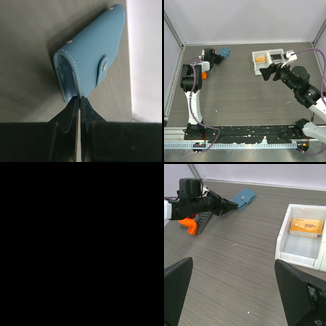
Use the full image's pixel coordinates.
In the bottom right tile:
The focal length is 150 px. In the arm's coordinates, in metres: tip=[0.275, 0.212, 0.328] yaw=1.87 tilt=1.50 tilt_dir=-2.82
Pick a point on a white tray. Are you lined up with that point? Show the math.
White tray: at (300, 260)
Where the gripper would land if it went straight down: (271, 315)
Gap right in the image ≈ 0.102 m
Gap up in the image ≈ 0.128 m
Image right, in the arm's axes = (cos(yaw), sin(yaw)) = (cos(1.87), sin(1.87)) = (-0.295, 0.956)
Image up, in the arm's axes = (-sin(yaw), cos(yaw)) = (-0.956, -0.295)
Move = gap right · image right + gap up · image up = 0.102 · (-0.295, 0.956) + 0.128 · (-0.956, -0.295) = (-0.152, 0.060) m
New position = tip + move = (0.275, 0.212) + (-0.152, 0.060) = (0.123, 0.272) m
Distance to move = √((-0.152)² + 0.060²) = 0.163 m
Lined up (within 0.02 m)? 0.163 ≥ 0.02, so no
